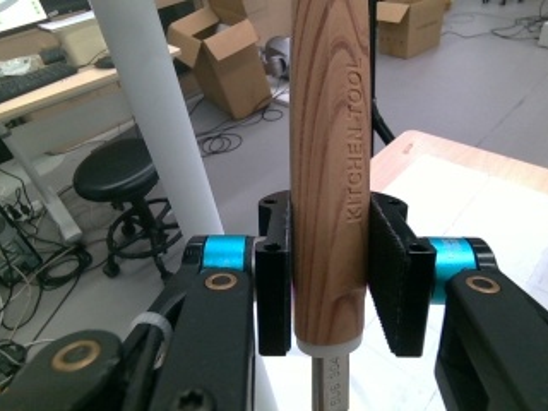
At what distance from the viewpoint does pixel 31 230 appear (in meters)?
1.717

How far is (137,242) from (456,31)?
3122mm

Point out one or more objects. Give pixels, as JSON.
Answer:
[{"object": "handle", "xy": [329, 172]}]

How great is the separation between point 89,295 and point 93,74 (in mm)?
818

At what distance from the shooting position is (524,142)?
1.770 m

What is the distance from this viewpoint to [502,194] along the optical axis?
0.595 metres

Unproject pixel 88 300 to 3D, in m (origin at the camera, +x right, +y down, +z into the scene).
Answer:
(-0.679, 0.349, 1.395)

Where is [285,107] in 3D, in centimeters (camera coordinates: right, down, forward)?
(7.6, -63.9, 241.2)

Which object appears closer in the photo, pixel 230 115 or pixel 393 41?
pixel 230 115

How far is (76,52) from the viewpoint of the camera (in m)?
1.466

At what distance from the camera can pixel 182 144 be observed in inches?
5.66

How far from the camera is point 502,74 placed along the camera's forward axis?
7.785 feet

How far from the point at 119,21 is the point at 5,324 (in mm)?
1609

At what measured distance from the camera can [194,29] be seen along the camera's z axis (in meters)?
2.332

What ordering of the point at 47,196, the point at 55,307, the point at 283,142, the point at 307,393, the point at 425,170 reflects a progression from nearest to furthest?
the point at 307,393, the point at 425,170, the point at 55,307, the point at 47,196, the point at 283,142

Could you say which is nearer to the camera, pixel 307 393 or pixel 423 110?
pixel 307 393

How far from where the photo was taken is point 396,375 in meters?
0.404

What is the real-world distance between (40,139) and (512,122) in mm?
2384
